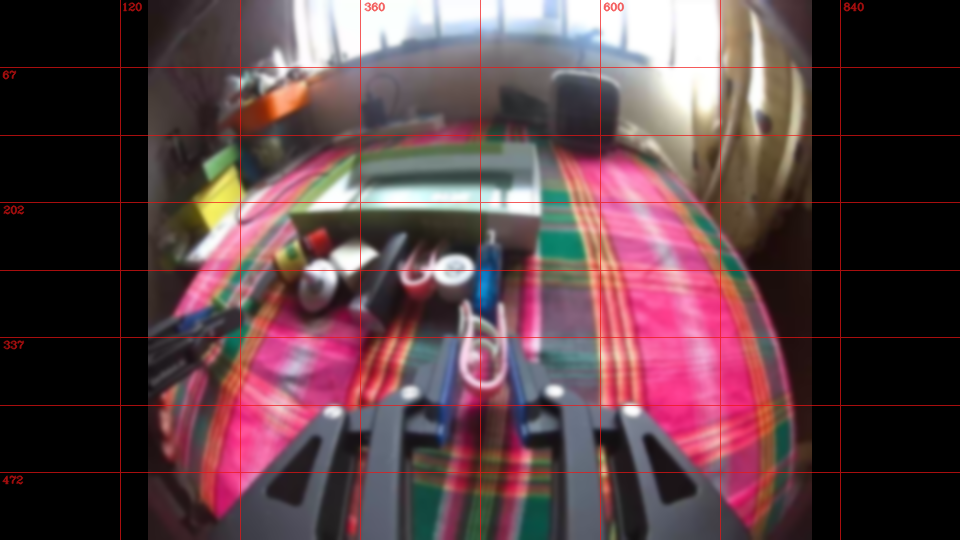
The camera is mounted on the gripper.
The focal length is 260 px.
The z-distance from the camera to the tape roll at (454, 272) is 16.0 centimeters.
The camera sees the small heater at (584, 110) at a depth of 30.3 centimeters.
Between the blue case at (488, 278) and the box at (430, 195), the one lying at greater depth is the box.
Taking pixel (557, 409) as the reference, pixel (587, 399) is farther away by 4.9 centimeters.
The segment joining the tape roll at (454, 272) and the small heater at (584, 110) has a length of 34.0 centimeters.
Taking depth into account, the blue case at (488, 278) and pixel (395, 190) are 18.9 centimeters apart.
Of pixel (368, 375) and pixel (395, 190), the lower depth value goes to pixel (368, 375).
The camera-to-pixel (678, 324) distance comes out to 13.9 centimeters.
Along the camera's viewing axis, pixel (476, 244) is 19.6 centimeters out.
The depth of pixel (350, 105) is 48.9 centimeters.
